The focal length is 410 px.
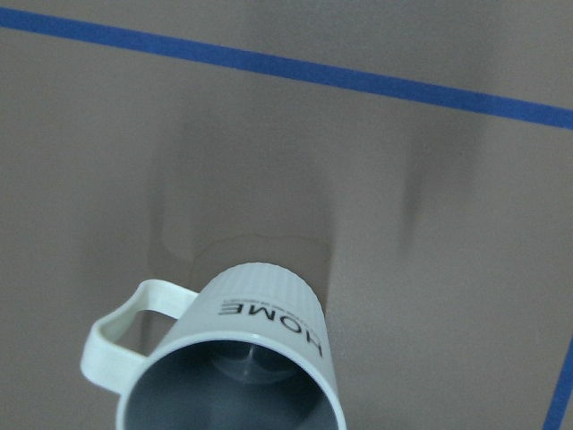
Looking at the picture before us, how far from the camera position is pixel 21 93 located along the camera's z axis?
0.228m

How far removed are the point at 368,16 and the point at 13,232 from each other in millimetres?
233

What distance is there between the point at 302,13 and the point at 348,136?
6.8 centimetres

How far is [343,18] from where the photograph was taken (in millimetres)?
215

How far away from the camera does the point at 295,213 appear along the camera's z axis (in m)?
0.233

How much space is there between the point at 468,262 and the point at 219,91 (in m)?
0.168

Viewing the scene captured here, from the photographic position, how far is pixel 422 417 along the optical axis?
250 millimetres

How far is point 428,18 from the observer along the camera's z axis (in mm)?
213

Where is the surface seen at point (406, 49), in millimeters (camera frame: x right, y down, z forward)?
(62, -86, 216)

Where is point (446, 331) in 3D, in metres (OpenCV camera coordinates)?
(0.092, 0.068, 0.241)

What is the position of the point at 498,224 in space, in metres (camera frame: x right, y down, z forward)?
(0.117, 0.006, 0.229)

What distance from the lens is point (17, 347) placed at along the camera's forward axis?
0.254 meters

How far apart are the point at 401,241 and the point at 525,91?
4.00 inches

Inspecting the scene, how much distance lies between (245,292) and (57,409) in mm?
172

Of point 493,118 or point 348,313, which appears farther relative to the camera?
point 348,313

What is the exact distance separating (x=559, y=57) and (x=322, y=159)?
133 mm

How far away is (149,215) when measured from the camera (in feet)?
0.776

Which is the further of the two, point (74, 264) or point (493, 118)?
point (74, 264)

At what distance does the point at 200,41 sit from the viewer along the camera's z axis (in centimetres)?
22.0

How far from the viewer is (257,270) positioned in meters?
0.221
